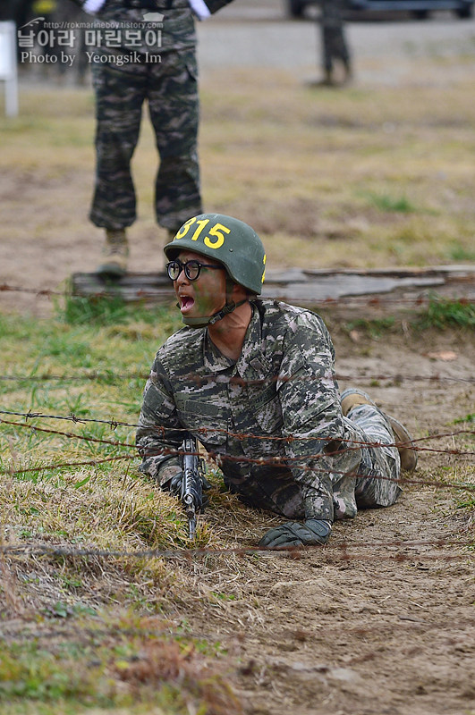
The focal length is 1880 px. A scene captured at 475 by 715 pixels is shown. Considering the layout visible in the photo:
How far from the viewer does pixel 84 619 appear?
213 inches

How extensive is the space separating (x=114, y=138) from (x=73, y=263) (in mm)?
4187

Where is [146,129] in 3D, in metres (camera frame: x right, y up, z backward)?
(-1.41, 3.52, -28.97)

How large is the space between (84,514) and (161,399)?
2.94 feet

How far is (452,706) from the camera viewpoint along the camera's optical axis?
16.3 feet

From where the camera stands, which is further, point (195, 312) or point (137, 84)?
point (137, 84)

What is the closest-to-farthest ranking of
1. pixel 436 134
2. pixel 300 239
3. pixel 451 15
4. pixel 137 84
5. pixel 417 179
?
pixel 137 84
pixel 300 239
pixel 417 179
pixel 436 134
pixel 451 15

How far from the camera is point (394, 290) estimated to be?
486 inches

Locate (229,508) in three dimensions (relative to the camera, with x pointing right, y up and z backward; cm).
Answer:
(-3, -62, -772)

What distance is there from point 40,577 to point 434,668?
4.26 feet

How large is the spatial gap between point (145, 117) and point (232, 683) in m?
24.6

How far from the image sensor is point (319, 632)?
589cm

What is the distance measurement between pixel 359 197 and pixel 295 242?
126 inches

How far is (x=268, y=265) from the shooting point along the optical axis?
602 inches

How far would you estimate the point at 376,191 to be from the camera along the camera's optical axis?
20.5 metres

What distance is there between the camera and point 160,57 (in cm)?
1134

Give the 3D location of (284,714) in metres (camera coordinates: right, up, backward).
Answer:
(0.12, -0.92, -4.84)

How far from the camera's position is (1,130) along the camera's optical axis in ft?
90.3

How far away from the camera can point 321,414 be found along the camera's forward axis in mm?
7078

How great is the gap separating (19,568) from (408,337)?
6.91m

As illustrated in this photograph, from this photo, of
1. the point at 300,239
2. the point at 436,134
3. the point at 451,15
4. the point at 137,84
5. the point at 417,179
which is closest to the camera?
the point at 137,84

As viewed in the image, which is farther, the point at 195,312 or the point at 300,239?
the point at 300,239
